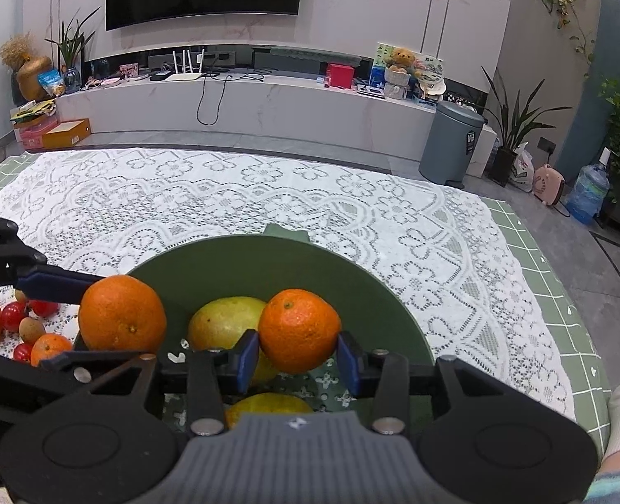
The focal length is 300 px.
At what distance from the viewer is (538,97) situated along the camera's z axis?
1376mm

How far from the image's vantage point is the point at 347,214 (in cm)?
38.8

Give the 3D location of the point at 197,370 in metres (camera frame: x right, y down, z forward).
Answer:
(-0.033, 0.034, 0.082)

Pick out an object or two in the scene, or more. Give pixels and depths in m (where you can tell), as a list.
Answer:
- lace tablecloth (262, 193)
- yellow fruit (268, 403): 0.154 m
- brownish round fruit (32, 329)

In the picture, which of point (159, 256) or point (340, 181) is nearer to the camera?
point (159, 256)

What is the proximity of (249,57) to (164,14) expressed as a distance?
617 millimetres

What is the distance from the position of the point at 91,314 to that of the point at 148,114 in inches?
72.57

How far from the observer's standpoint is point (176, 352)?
0.680 ft

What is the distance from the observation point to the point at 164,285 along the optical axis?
0.19 m

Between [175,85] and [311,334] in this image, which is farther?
[175,85]

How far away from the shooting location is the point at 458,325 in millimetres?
276

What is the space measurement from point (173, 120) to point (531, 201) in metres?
2.23

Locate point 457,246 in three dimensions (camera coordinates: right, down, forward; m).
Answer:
(0.193, -0.009, 0.372)

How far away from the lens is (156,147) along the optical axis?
56.82 inches

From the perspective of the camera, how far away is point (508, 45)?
4.155ft

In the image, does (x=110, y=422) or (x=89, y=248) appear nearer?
(x=110, y=422)

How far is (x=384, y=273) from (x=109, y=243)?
1.006 feet

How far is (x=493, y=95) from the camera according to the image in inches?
58.83
